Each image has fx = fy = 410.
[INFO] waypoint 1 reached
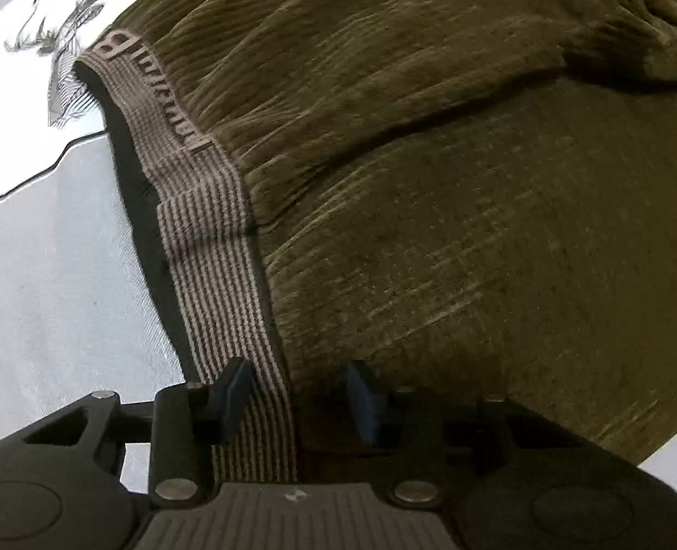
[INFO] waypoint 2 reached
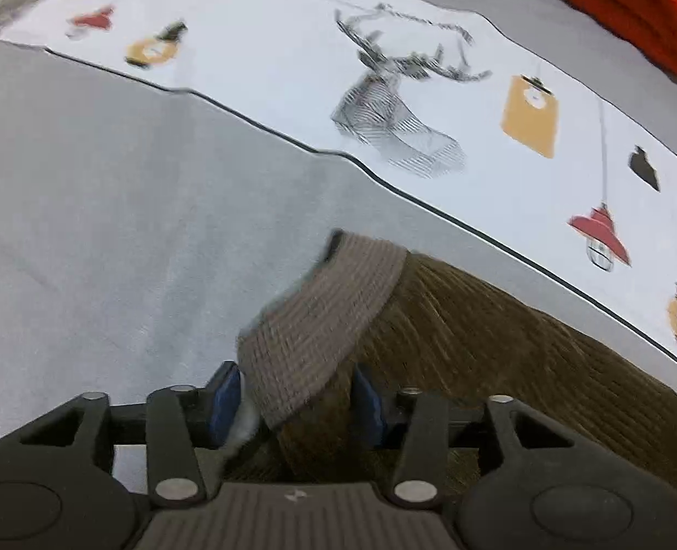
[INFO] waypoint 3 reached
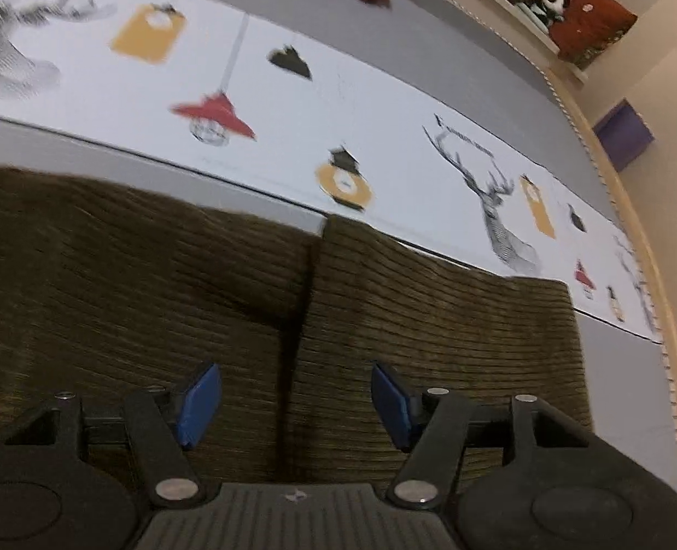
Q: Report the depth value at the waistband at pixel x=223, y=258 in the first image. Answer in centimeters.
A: 16.0 centimeters
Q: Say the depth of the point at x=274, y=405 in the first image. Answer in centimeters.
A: 14.7 centimeters
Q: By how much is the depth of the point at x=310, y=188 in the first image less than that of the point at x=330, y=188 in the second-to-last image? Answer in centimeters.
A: 12.5 centimeters
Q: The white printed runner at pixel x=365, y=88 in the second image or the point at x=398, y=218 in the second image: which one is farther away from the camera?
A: The white printed runner at pixel x=365, y=88 in the second image
